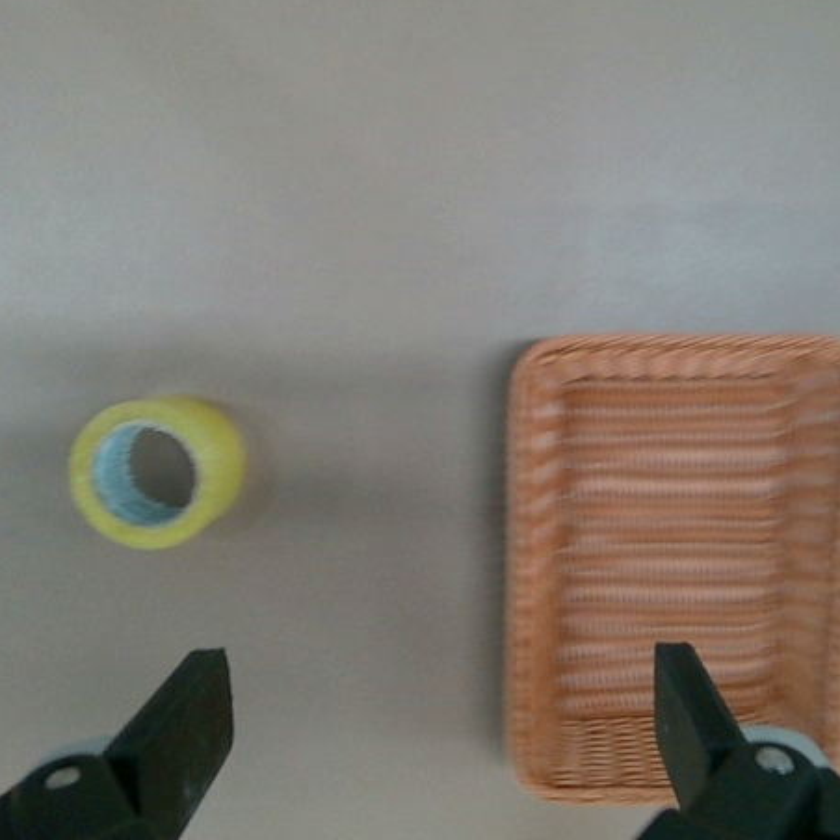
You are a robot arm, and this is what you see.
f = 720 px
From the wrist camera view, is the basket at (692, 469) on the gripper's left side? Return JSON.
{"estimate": false}
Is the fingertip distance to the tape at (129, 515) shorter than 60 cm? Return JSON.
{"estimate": true}
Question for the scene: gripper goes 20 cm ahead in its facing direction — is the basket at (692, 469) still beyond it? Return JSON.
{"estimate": true}
